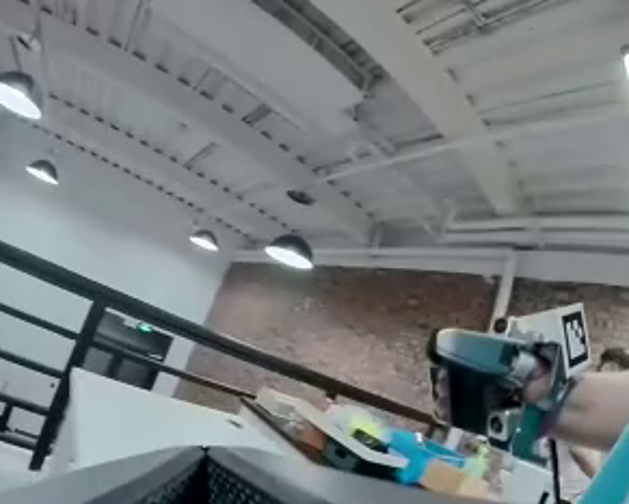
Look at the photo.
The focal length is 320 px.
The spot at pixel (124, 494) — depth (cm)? The camera is 5.8 centimeters from the spot at pixel (124, 494).
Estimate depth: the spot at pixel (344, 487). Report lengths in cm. Approximately 7.8 centimeters.
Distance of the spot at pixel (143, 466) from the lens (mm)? Depth: 74 millimeters.
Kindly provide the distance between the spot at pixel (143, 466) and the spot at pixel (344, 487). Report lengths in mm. The distance is about 58 millimeters.
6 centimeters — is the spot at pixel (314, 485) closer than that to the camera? no
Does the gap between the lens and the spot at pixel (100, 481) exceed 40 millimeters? yes
